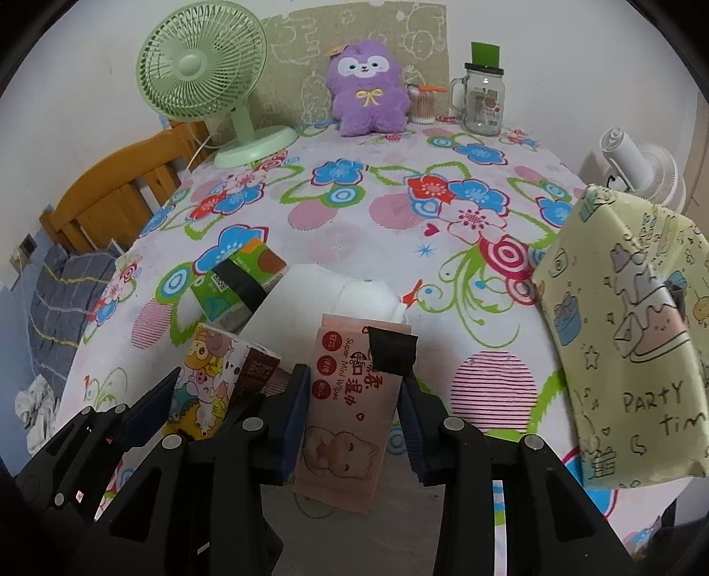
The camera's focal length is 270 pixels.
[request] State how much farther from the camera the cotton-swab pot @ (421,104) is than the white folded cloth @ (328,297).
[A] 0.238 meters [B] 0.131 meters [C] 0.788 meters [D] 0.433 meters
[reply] [A] 0.238 meters
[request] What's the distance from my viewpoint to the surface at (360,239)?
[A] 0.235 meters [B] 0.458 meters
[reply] [A] 0.235 meters
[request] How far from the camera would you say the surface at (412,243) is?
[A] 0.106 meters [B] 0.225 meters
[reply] [B] 0.225 meters
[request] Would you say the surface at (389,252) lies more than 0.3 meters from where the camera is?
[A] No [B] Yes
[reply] [A] No
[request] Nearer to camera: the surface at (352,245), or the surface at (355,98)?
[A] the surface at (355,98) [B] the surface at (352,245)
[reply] [B] the surface at (352,245)
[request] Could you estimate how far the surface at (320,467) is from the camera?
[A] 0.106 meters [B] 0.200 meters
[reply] [A] 0.106 meters
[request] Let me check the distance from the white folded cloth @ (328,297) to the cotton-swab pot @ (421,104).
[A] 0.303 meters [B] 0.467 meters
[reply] [B] 0.467 meters
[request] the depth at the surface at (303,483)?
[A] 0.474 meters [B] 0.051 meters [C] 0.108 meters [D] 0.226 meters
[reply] [C] 0.108 meters
